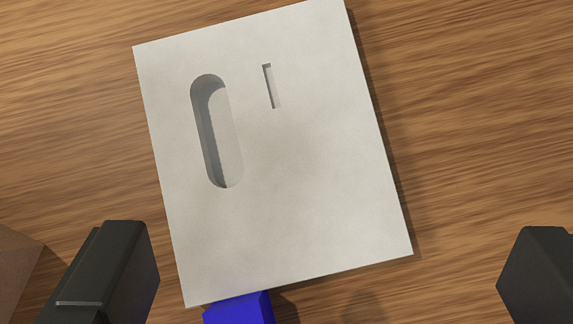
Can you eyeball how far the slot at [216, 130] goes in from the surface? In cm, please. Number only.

1.6

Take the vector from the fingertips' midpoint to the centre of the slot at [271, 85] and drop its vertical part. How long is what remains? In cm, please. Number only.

8.9

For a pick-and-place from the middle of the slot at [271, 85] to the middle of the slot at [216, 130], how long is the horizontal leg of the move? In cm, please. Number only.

4.3

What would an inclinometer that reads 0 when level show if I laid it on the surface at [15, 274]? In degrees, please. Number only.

90

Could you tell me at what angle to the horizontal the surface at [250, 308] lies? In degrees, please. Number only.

0

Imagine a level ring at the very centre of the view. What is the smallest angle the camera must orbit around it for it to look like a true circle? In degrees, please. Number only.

7

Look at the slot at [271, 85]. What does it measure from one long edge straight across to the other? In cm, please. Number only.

0.5

